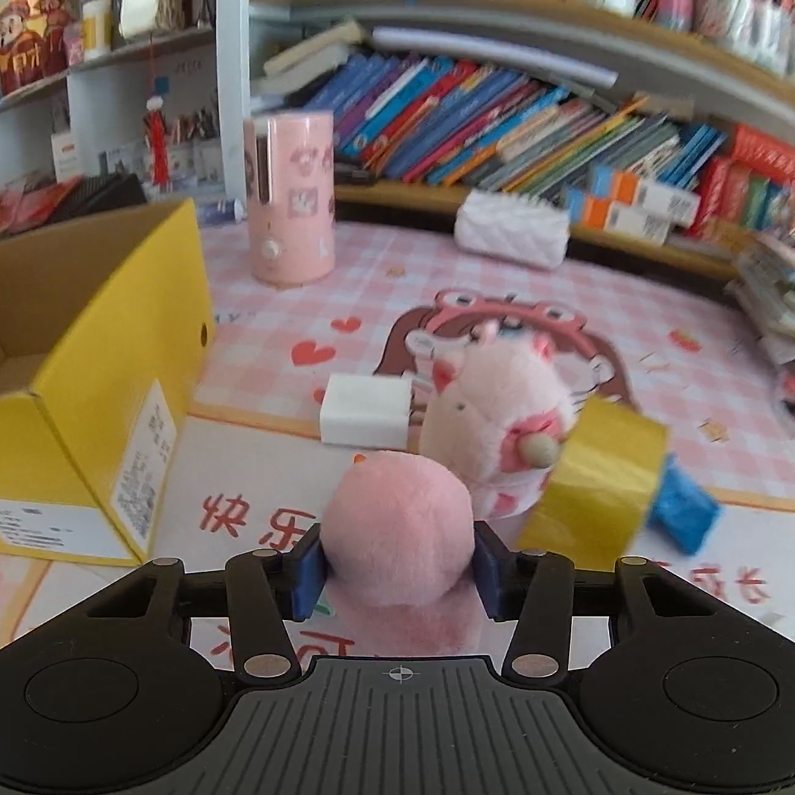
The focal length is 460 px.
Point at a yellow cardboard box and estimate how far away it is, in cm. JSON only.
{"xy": [59, 346], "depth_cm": 13.4}
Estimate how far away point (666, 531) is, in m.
0.23
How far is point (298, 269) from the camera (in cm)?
39.9
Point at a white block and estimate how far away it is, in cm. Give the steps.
Position in the image: (365, 410)
Edge pixels: (321, 407), (409, 414)
Span in pixels = sqrt((409 - 321)^2 + (414 - 407)^2) = 88 px
Actual span ≈ 4.9 cm
Depth = focal length * actual span / span in pixels = 460 * 4.9 / 88 = 25.6 cm
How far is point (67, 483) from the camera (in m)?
0.15
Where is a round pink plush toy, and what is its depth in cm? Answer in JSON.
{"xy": [395, 536], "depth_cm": 11.4}
